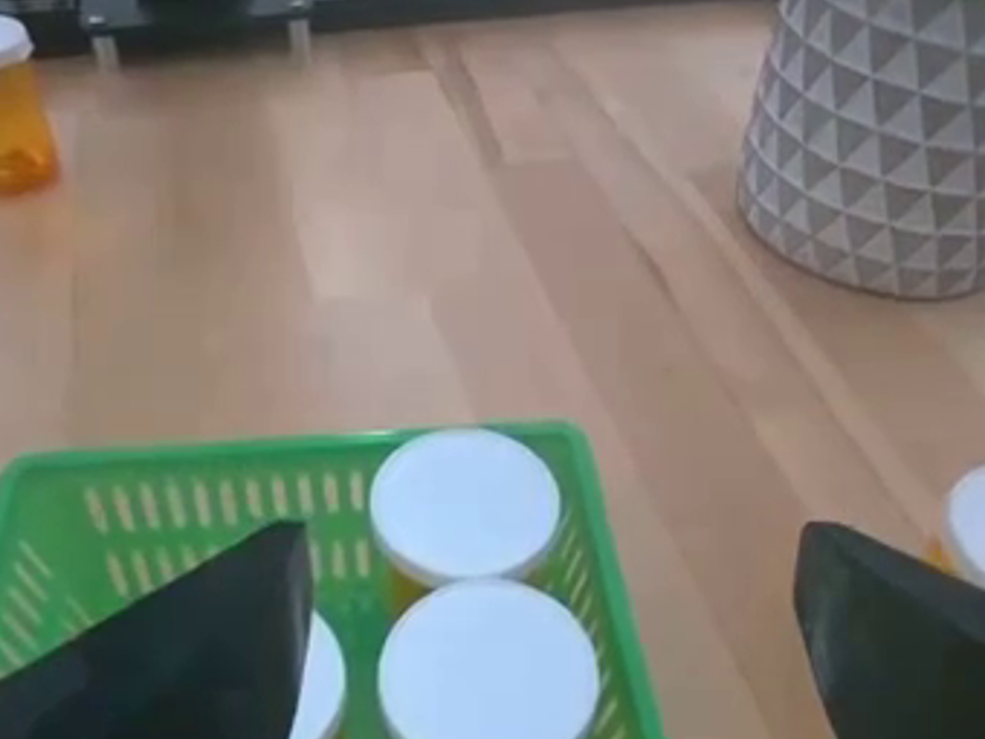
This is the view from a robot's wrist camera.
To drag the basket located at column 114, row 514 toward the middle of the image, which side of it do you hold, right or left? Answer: right
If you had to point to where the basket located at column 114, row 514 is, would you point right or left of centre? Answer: left
